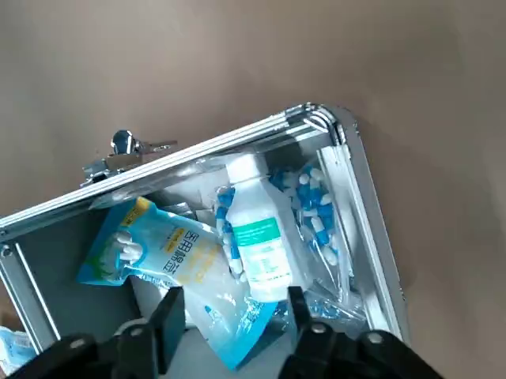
1. Looking at the image, how far left or right of the fingertips is the disinfectant seen at <257, 238>?
1.1 centimetres right
2. Still short of the disinfectant seen at <257, 238> after the jaws advance 2 centimetres straight ahead?
Yes
